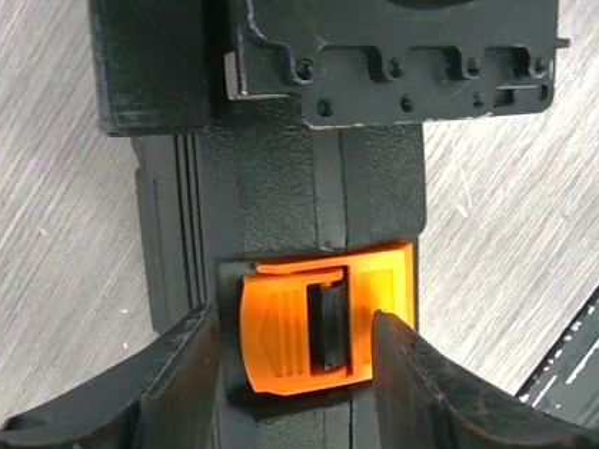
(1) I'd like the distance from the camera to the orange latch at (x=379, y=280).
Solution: 14.8 cm
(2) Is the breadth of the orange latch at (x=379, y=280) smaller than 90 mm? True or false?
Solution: true
